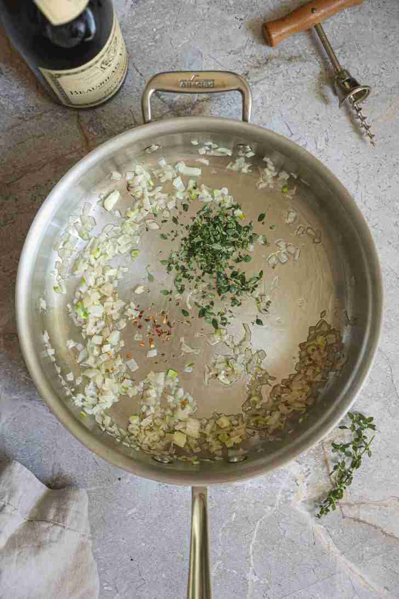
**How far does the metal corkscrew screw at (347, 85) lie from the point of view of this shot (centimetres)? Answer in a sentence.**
From the viewpoint of this photo, the metal corkscrew screw at (347, 85) is 53.3 centimeters away.

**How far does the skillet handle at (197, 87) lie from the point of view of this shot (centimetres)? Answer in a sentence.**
From the viewpoint of this photo, the skillet handle at (197, 87) is 49.8 centimeters away.

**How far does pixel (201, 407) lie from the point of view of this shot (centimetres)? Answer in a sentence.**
From the viewpoint of this photo, pixel (201, 407) is 55.3 centimeters away.

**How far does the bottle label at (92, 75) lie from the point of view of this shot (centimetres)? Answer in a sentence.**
From the viewpoint of this photo, the bottle label at (92, 75) is 47.1 centimeters away.

